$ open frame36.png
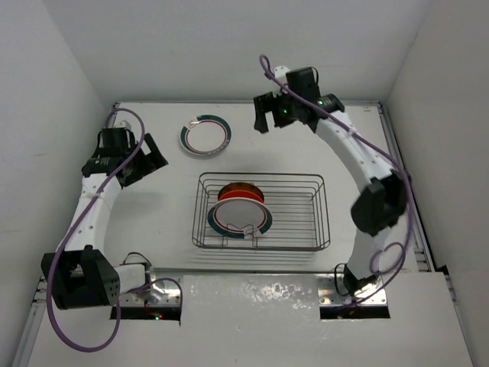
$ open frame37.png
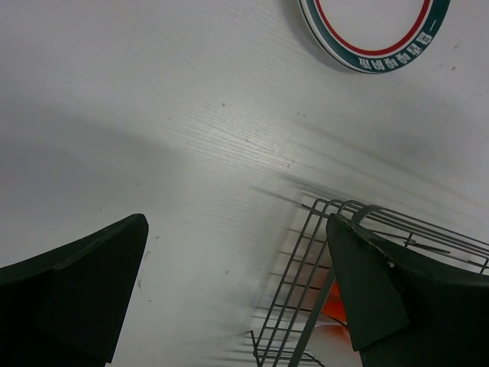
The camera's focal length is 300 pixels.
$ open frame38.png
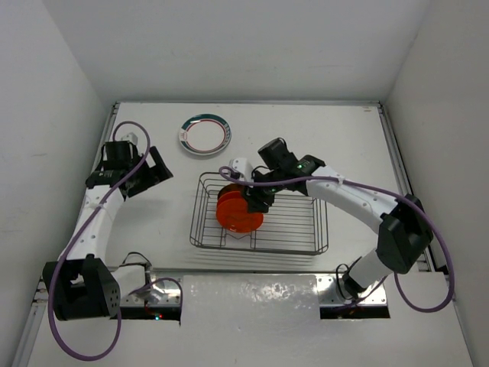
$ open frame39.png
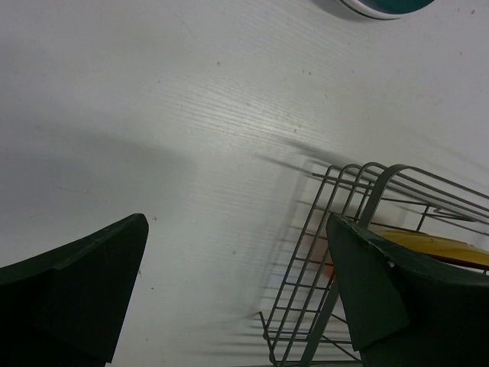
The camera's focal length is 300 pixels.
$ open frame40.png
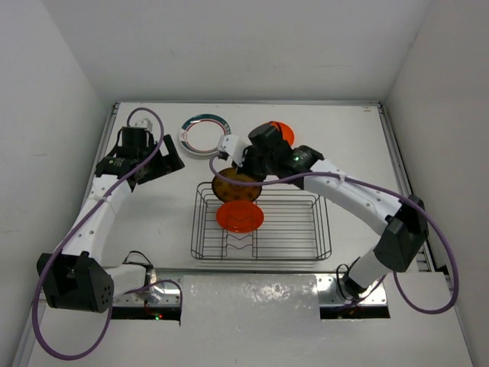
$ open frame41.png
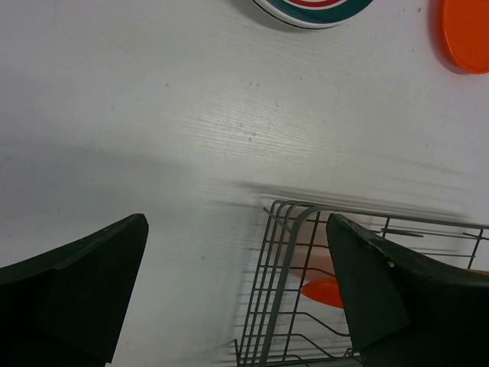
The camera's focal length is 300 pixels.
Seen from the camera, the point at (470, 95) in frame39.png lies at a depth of 38.0 centimeters.
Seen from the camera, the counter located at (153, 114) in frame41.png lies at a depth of 29.0 centimeters.
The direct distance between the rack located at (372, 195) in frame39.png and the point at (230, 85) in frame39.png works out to 15.5 centimeters.
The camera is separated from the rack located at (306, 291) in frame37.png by 32.5 centimeters.
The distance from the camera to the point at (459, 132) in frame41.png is 41.9 centimeters.
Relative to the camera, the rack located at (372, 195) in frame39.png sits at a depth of 22.6 centimeters.
